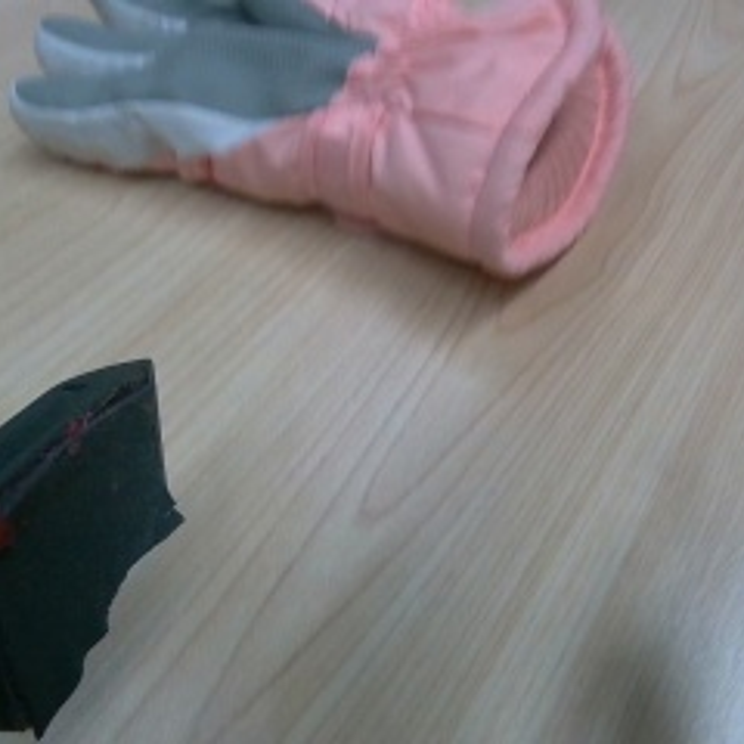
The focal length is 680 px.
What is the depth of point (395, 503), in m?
0.137
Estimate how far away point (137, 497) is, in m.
0.088
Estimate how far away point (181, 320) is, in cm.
17.5
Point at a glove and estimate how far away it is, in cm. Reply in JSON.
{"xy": [420, 116], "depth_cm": 16.1}
